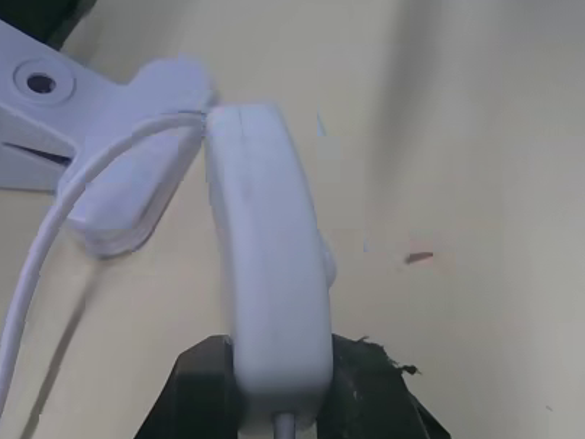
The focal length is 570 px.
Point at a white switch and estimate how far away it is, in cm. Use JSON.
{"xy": [264, 255], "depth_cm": 8.3}
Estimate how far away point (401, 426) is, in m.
0.069
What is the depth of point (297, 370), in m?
0.075
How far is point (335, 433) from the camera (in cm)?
7.8
